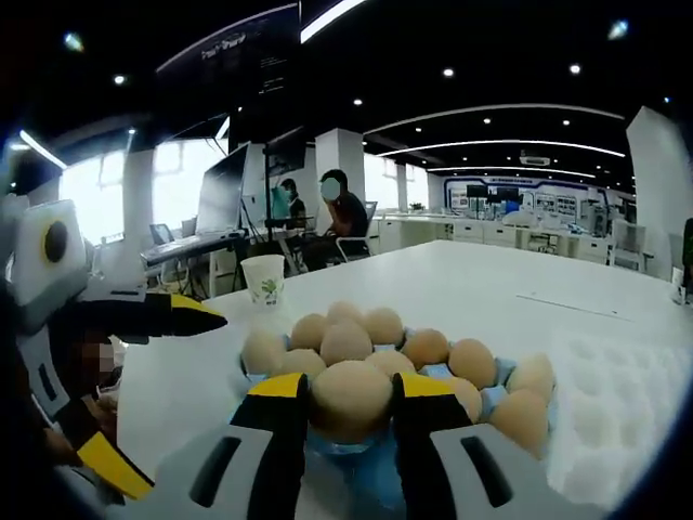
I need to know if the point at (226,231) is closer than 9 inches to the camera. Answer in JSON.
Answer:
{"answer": false}
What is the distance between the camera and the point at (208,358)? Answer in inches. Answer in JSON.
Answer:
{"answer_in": 8}
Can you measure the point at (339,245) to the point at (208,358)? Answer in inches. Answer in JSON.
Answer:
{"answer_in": 71}
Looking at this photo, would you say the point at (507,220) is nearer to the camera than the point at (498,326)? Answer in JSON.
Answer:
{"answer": false}
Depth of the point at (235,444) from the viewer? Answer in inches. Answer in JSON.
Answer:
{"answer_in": 2}
